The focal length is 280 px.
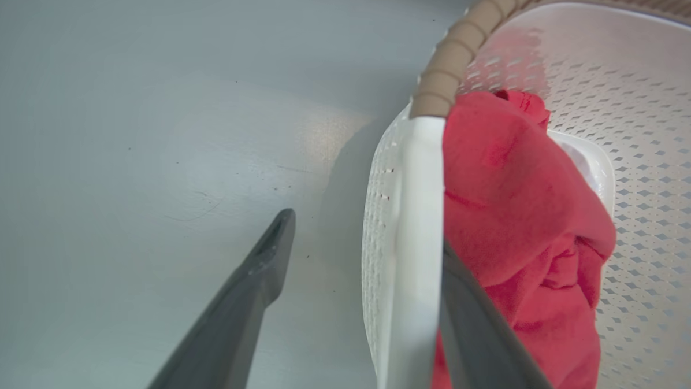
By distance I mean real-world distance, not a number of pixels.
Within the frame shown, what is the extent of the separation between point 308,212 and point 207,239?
0.08 m

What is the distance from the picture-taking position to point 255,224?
0.22m

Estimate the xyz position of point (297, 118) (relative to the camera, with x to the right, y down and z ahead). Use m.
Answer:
(-0.035, -0.056, 0.211)

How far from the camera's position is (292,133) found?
212 millimetres

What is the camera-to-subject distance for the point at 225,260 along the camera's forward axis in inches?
8.35

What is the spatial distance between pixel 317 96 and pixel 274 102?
31mm

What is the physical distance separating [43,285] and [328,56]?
0.860 feet

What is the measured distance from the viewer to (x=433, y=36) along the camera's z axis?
8.91 inches

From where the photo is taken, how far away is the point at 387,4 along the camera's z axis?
22.2 cm

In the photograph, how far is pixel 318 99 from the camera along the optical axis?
212 mm

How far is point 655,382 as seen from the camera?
0.556 feet

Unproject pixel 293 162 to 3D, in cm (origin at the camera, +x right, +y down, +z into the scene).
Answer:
(-3.9, -2.4, 21.6)

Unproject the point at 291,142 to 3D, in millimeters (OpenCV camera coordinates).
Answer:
(-40, -39, 213)

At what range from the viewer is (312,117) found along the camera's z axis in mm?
213

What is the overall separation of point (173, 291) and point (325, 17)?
0.23m

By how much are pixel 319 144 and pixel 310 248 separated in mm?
81

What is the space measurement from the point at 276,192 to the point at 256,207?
19mm

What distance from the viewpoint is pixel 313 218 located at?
224 mm
